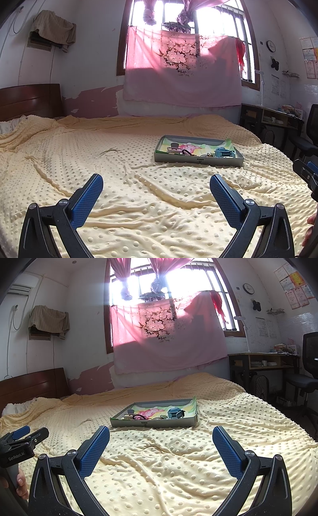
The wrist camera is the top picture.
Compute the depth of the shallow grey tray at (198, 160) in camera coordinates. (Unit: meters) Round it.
I'd say 0.42 meters.
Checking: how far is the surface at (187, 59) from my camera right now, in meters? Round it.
1.23 meters or so.
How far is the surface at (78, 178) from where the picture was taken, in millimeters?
Around 284 millimeters.
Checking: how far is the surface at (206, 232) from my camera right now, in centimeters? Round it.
Maybe 16 centimeters.
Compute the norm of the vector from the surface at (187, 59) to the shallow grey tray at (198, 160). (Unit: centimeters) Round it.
The distance is about 121 centimeters.
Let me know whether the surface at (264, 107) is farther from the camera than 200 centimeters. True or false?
false
